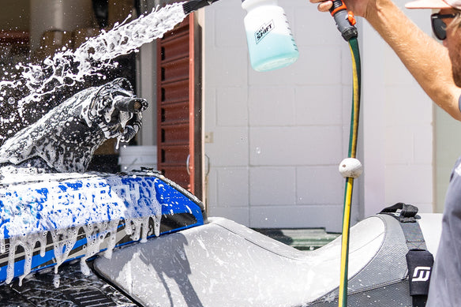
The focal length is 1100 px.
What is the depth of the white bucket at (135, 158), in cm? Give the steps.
Endpoints: (118, 159), (157, 159)
Real size ≈ 28.9 cm
Size in the image = 157 − 118 = 39 px
Depth = focal length × real size / size in the image = 1100 × 28.9 / 39 = 815.1 cm
